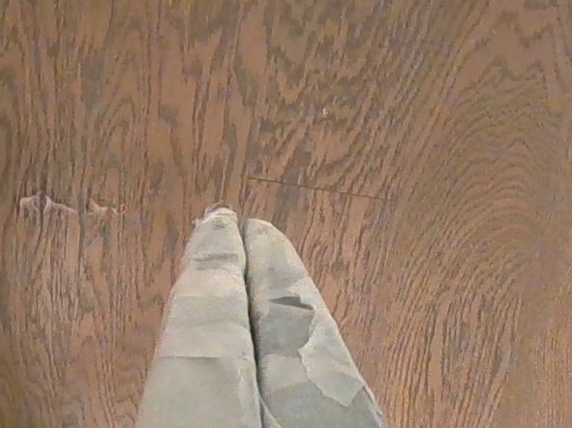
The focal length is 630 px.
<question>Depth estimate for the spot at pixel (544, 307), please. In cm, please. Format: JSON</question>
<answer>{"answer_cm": 61.9}</answer>
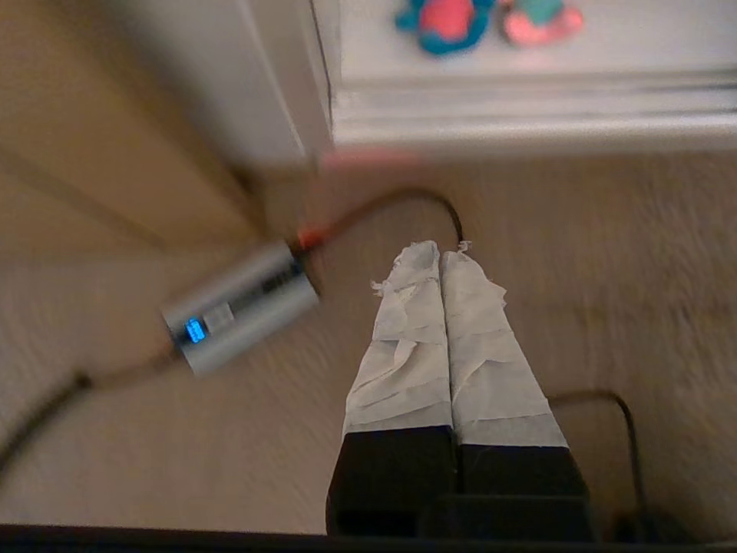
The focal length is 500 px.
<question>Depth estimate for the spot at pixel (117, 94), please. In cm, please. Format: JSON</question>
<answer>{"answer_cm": 39.6}</answer>
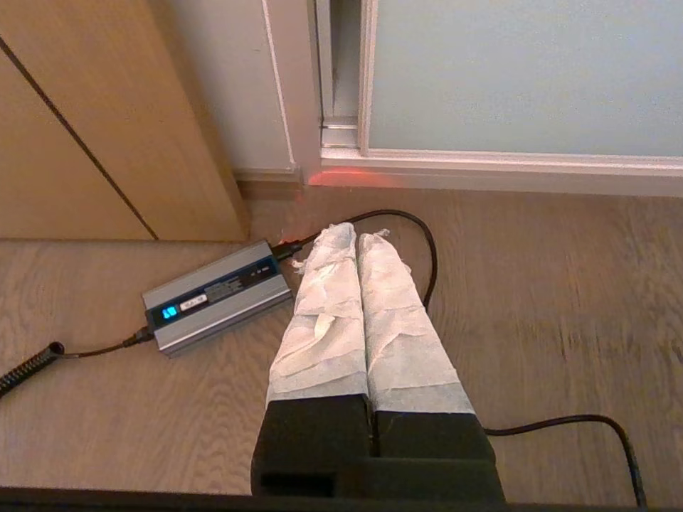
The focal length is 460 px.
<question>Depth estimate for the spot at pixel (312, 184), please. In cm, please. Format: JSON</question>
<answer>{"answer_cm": 87.8}</answer>
